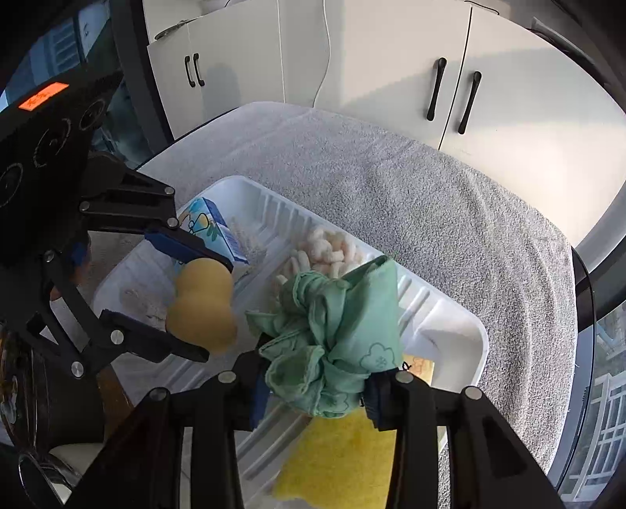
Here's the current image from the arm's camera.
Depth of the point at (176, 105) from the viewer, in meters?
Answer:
0.690 m
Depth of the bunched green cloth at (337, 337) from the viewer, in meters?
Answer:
0.080 m
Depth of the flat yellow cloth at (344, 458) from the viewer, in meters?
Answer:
0.081 m
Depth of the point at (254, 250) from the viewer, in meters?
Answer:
0.203 m
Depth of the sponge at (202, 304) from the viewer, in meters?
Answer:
0.107 m
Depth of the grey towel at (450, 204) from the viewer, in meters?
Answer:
0.238 m
